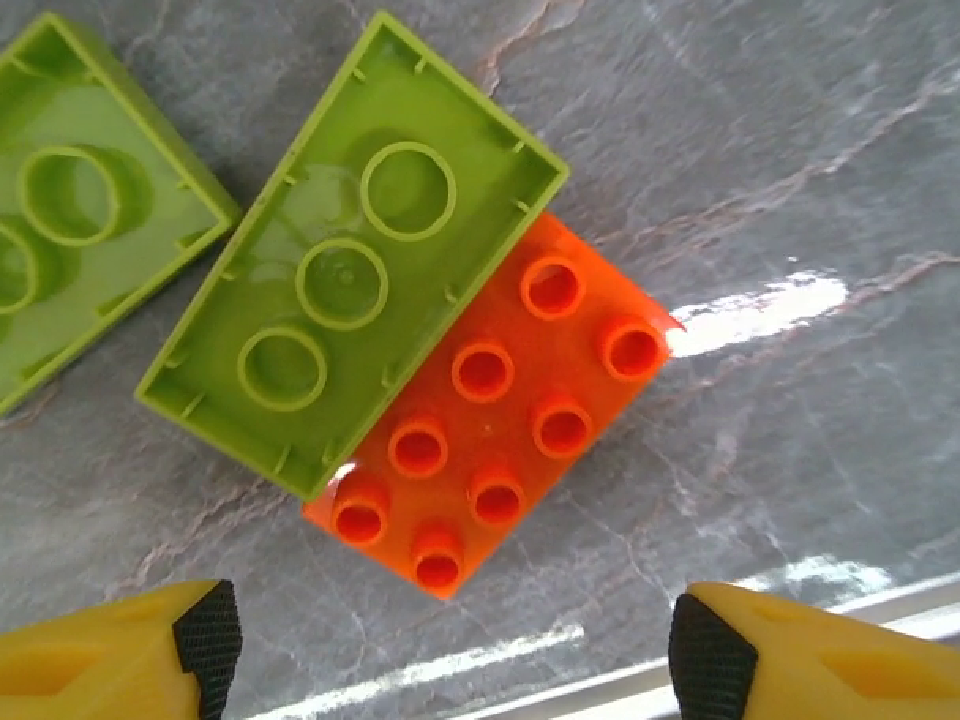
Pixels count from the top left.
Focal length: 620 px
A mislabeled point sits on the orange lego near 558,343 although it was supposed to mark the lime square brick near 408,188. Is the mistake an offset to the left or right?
Right.
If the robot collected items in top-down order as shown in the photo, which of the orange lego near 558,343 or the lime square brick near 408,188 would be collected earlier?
The lime square brick.
